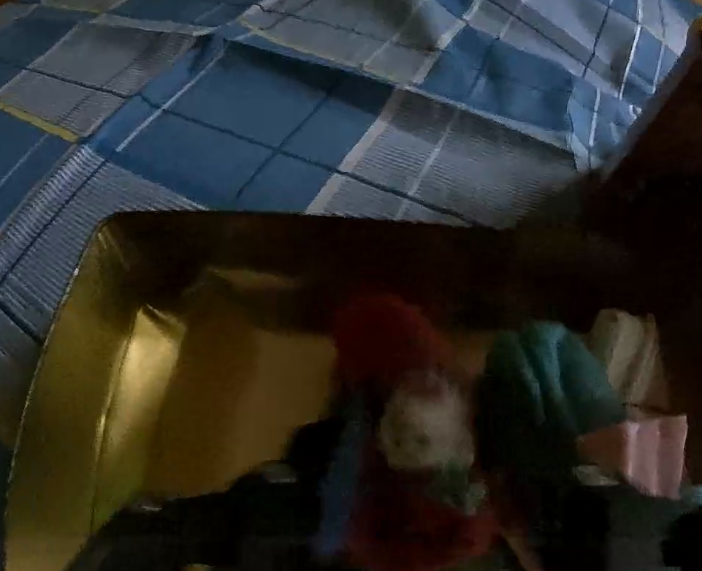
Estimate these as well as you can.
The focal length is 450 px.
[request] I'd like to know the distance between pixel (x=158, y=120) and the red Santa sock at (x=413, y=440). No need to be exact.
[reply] about 25 cm
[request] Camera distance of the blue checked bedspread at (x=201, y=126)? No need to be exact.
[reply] about 26 cm
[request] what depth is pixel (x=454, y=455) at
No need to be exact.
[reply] about 11 cm
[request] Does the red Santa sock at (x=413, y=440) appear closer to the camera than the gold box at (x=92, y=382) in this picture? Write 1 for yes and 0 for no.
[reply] 1
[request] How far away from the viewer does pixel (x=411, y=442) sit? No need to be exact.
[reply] about 12 cm
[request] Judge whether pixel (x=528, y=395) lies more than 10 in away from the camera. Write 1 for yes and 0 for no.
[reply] 0
